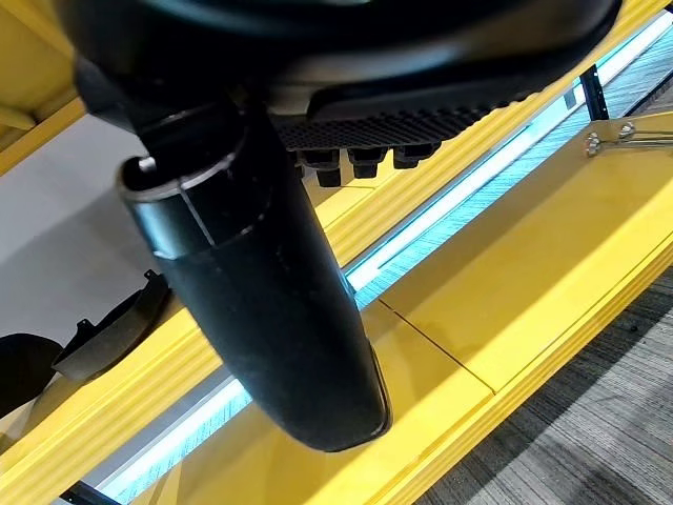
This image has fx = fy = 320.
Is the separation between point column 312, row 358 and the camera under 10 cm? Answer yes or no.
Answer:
Yes
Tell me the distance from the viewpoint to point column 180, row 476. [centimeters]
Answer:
81.6
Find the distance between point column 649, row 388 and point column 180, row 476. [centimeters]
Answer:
102.3
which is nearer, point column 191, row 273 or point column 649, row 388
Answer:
point column 191, row 273
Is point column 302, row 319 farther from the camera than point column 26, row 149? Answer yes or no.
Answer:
No
